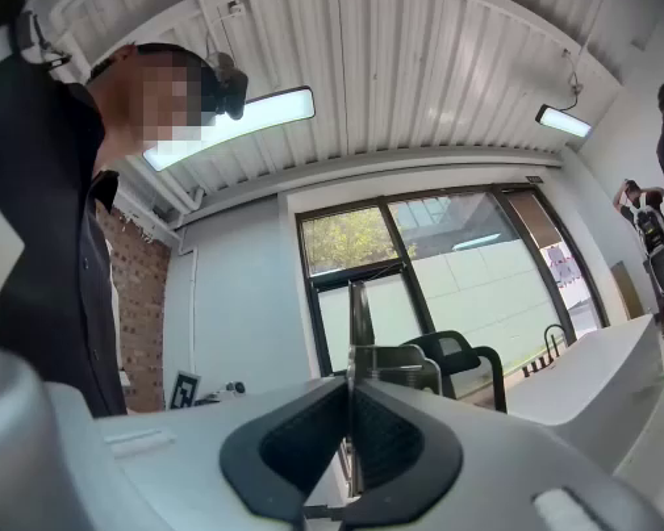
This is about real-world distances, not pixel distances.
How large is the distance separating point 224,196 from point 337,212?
1.195m

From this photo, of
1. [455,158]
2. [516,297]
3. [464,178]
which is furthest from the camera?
[464,178]

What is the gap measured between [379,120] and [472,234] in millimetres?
1527

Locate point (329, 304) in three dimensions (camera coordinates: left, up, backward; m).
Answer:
(0.025, -0.336, -1.706)

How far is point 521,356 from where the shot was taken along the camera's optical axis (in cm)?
127.0

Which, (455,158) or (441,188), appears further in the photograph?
(441,188)

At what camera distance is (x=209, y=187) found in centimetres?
190.2

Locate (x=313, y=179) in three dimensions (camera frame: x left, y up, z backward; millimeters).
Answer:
(187, 843, -1887)

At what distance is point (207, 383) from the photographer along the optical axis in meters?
1.250

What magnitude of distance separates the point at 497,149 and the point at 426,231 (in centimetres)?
156.7

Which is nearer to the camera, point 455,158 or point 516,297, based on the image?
point 516,297

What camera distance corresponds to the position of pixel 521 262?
165.6 cm

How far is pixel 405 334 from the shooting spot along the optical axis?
1.540 metres

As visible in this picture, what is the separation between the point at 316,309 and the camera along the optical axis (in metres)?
1.642

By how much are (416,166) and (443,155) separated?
13.38 inches

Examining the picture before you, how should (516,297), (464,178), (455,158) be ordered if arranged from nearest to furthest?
1. (516,297)
2. (455,158)
3. (464,178)

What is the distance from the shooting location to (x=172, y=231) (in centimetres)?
174.8

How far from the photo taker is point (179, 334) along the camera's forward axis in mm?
1447

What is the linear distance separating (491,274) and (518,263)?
447mm

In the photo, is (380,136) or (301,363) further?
(380,136)

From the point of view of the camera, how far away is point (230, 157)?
1.678 metres

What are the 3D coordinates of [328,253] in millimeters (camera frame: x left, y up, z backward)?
(39, 124, -1964)

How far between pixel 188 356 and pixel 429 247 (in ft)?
7.837
